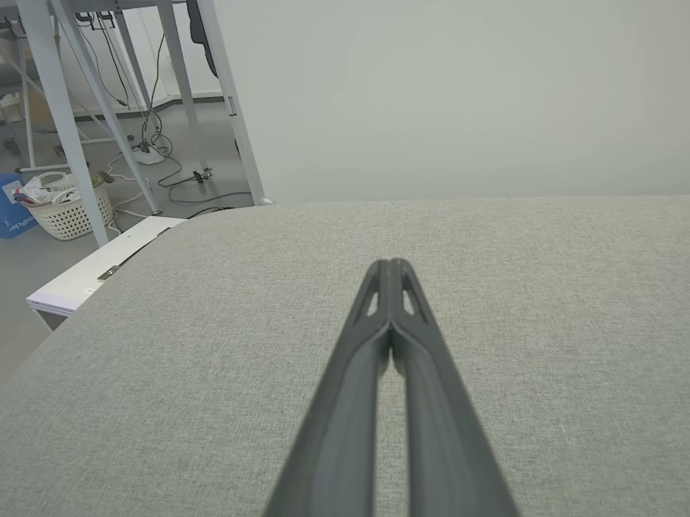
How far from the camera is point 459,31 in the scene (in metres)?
0.511

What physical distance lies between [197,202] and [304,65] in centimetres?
101.0

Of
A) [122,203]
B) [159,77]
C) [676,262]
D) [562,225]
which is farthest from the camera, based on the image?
[159,77]

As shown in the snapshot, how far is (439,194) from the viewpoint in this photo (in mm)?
686

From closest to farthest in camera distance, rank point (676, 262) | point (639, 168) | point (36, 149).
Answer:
1. point (676, 262)
2. point (639, 168)
3. point (36, 149)

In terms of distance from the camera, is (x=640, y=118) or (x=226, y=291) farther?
(x=640, y=118)

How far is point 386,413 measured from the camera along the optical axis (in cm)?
22.1

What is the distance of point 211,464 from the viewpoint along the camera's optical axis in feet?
0.716

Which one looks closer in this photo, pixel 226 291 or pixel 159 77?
pixel 226 291

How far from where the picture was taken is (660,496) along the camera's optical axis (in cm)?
16.3

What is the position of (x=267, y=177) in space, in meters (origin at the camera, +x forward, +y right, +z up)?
(0.761, -0.165, 0.174)

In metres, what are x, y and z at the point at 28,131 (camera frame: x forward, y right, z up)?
(1.969, -1.735, 0.701)

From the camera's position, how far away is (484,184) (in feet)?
2.133

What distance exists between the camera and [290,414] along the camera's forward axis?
234 millimetres

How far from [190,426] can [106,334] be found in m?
0.149

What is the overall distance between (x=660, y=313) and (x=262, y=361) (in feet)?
1.004

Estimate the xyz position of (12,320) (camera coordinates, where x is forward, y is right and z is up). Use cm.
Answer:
(102.8, -93.2, -17.5)

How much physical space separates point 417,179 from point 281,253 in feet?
1.290

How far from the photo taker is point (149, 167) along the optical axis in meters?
1.848

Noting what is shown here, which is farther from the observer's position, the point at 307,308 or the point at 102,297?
the point at 102,297

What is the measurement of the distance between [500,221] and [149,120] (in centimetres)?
254.6

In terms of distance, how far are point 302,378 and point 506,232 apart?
255 mm

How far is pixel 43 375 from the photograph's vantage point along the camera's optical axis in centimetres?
30.4
